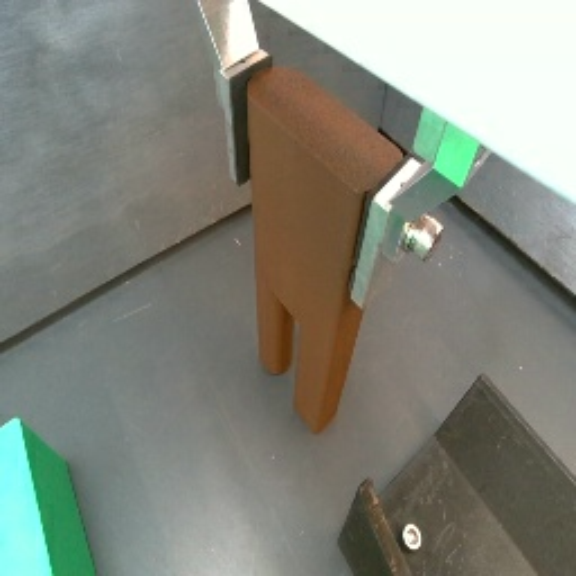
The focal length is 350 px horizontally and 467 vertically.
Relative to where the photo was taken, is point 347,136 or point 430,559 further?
point 430,559

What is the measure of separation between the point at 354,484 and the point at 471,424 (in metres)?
0.073

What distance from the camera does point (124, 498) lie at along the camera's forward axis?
0.208m

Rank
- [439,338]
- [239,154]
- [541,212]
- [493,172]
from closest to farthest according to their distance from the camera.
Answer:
[239,154]
[439,338]
[541,212]
[493,172]

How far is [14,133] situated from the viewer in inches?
9.78

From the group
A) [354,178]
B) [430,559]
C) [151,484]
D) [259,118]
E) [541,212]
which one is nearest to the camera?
[354,178]

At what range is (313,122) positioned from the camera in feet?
0.415

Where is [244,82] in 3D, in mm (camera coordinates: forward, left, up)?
(140, 15, 63)

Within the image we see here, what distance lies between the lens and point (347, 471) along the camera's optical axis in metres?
0.214

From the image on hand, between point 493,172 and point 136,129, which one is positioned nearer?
point 136,129

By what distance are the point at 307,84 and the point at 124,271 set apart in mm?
204

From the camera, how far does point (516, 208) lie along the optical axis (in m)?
0.290

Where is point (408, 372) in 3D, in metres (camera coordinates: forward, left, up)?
(0.246, -0.089, -0.043)

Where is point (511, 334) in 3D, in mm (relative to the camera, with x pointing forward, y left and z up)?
(259, -171, -24)

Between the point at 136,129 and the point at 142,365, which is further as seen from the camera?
the point at 136,129

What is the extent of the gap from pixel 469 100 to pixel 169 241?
0.858 ft

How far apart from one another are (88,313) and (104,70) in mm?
141

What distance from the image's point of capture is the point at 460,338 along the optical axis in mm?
258

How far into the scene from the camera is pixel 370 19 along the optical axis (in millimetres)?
77

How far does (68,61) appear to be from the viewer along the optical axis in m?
0.259

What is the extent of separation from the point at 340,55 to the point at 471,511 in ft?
1.028

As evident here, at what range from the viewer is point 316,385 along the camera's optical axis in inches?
7.57

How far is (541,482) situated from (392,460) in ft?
0.247
